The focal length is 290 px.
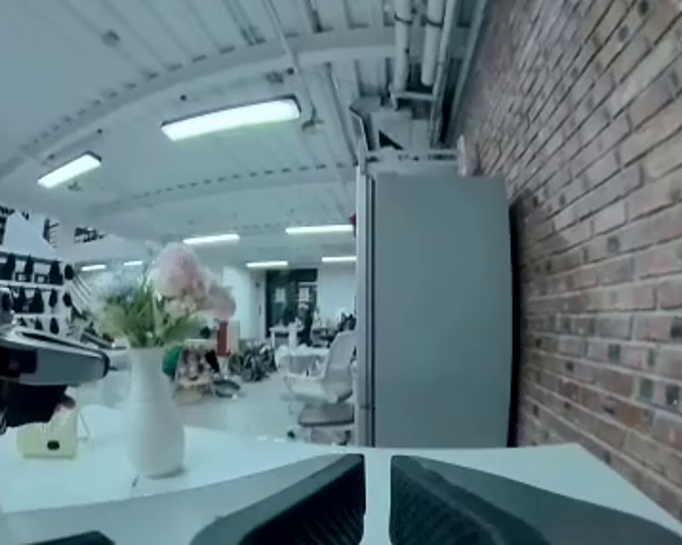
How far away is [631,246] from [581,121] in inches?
14.38

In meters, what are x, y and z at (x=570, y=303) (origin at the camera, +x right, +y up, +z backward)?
(0.616, -0.068, -0.635)

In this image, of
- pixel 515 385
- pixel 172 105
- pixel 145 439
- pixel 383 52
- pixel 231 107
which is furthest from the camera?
pixel 172 105

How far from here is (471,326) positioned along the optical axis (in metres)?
0.904

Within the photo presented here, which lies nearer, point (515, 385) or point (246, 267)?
point (515, 385)

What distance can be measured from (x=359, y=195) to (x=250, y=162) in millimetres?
3188

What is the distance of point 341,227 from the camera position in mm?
4312

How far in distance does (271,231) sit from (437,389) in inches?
154.56

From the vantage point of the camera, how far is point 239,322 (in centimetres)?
445.7

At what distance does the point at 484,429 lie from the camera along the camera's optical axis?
83.9 centimetres

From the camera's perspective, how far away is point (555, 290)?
717 millimetres

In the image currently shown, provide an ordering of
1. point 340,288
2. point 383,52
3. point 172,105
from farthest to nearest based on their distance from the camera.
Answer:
point 340,288 → point 172,105 → point 383,52

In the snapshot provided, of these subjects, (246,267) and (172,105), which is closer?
(172,105)

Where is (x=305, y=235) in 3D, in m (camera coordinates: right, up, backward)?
(-0.525, 0.556, -4.348)

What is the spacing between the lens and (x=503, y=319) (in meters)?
0.888

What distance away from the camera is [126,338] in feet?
1.286

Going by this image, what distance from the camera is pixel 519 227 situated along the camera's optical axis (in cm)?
98.5

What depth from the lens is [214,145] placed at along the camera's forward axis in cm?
330.8

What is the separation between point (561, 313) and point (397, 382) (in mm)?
566

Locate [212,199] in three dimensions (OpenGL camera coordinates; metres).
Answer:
(-1.949, 1.135, -4.293)

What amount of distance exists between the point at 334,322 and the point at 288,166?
7.401 feet

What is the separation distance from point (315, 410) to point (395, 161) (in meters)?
1.651
